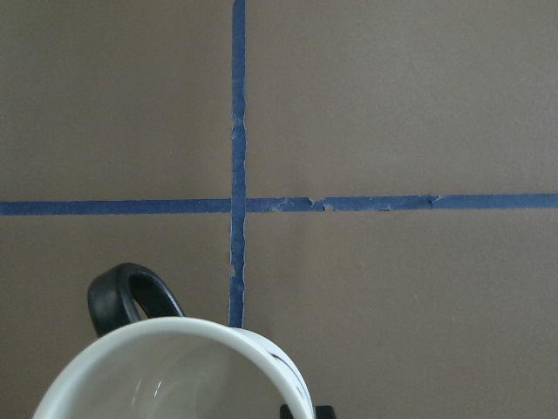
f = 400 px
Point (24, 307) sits 10.5 inches from the camera.
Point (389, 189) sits 10.6 inches from the camera.
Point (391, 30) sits 11.6 inches from the camera.
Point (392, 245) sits 10.3 inches from the camera.
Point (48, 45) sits 12.1 inches from the camera.
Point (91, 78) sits 11.8 inches from the camera.
